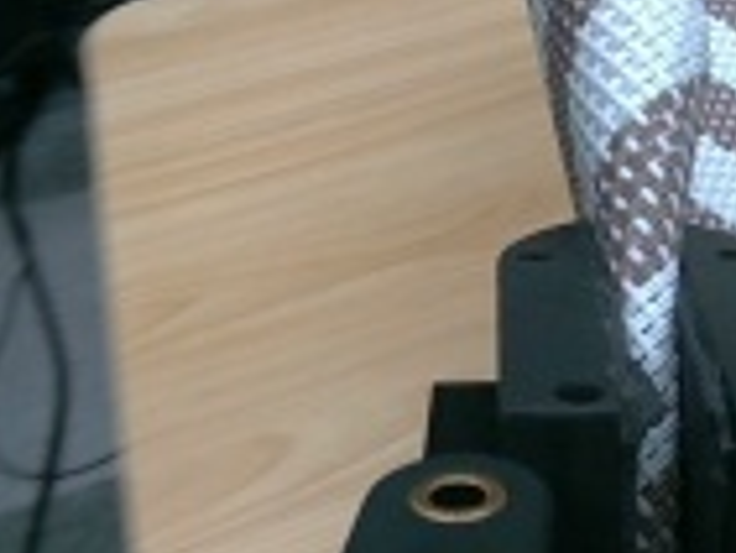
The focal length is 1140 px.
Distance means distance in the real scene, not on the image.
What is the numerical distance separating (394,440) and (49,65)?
1.539 m

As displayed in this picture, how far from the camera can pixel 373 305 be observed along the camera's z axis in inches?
13.16

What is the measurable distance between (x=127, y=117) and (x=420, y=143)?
0.110 meters

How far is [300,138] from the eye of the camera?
401 mm

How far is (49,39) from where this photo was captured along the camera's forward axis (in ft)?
5.574

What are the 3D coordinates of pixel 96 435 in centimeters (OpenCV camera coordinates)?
(-27.6, 16.8, 123.4)

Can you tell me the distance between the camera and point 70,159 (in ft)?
5.308

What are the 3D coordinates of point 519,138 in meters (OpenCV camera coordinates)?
(0.051, -0.046, 0.380)

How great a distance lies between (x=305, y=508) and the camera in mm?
285

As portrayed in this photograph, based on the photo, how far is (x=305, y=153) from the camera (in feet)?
1.293

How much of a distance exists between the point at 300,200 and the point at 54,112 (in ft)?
4.635

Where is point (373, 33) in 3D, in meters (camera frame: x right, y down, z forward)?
(0.004, -0.091, 0.442)

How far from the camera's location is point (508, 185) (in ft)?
1.190

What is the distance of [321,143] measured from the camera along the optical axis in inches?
15.66

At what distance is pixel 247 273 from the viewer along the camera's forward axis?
1.163ft
